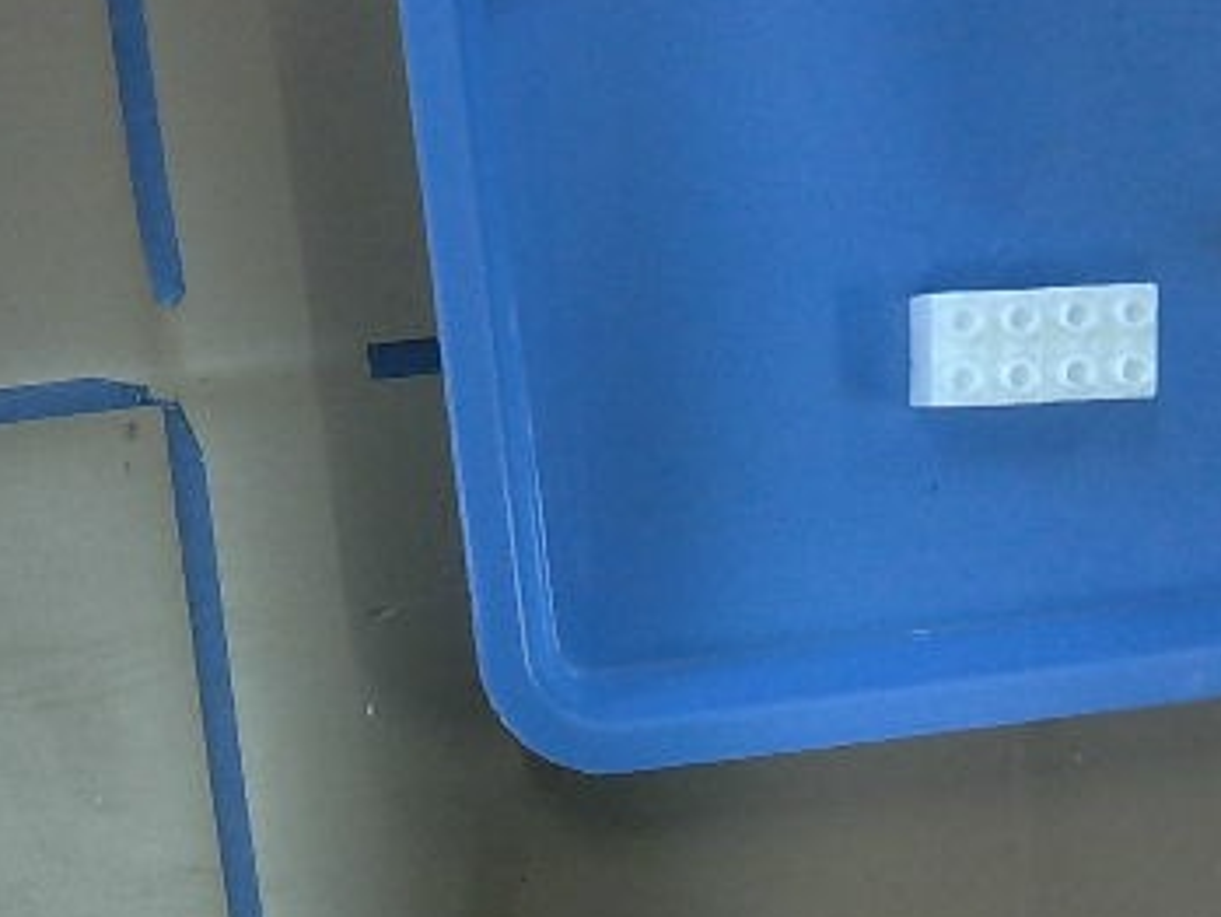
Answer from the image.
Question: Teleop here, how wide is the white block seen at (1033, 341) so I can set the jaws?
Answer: Just about 0.031 m.

